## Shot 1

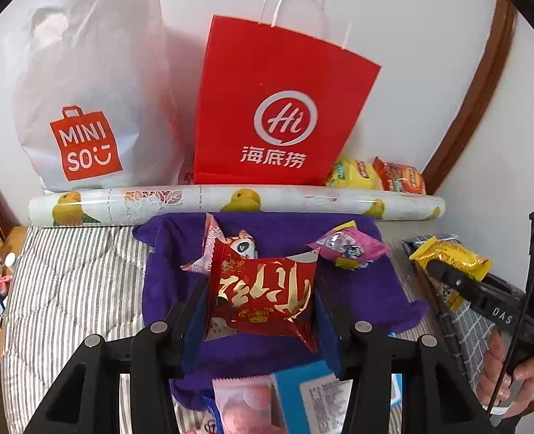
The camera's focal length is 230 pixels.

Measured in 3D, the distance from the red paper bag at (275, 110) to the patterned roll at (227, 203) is fourteen centimetres.
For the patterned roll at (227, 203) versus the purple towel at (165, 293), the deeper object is the patterned roll.
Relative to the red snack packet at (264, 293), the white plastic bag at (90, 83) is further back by six centimetres.
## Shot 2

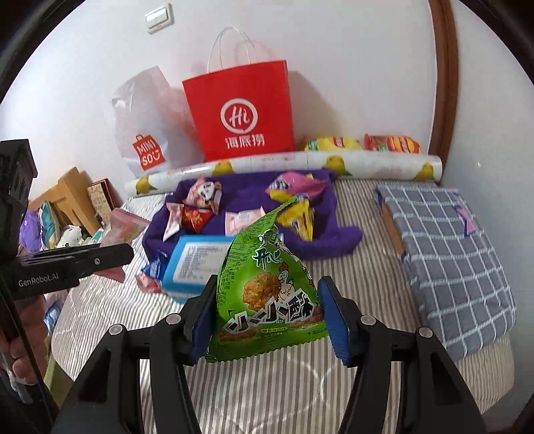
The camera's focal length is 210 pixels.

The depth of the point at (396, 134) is fifty centimetres.
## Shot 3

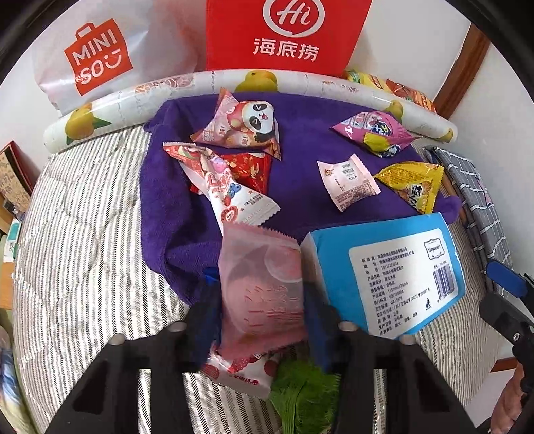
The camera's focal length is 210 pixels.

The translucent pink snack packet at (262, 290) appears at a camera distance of ten centimetres.
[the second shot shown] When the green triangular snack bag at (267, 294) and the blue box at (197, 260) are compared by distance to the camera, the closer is the green triangular snack bag.
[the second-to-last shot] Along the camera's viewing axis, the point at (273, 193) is thirty-seven centimetres out.
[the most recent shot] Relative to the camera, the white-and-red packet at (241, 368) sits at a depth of eleven centimetres.
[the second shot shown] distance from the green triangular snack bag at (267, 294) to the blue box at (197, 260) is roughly nineteen centimetres
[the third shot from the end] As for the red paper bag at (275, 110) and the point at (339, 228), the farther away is the point at (339, 228).
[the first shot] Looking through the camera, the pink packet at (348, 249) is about thirty-one centimetres away.
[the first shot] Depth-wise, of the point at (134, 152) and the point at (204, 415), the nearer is the point at (204, 415).
